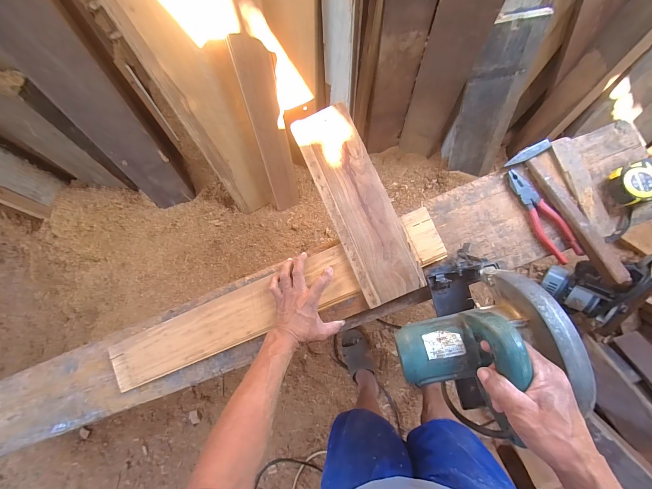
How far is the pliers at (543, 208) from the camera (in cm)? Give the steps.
Edge pixels: (507, 171), (582, 255)
True span across the view ≈ 20.9 cm
Span in the image = √((582 − 507)² + (255 − 171)²) = 113 px
Focal length ≈ 280 px
Depth = focal length × true span ÷ span in the image = 280 × 20.9 ÷ 113 = 51.8 cm
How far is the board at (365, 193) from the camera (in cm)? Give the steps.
Edge pixels: (318, 111), (399, 296)
True span across the view ≈ 39.6 cm
Span in the image = √((399 − 318)² + (296 − 111)²) = 202 px
Depth = focal length × true span ÷ span in the image = 280 × 39.6 ÷ 202 = 54.9 cm
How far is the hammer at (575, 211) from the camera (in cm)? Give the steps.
Edge pixels: (550, 145), (629, 282)
True span across the view ≈ 28.4 cm
Span in the image = √((629 − 550)² + (282 − 145)²) = 158 px
Depth = focal length × true span ÷ span in the image = 280 × 28.4 ÷ 158 = 50.3 cm
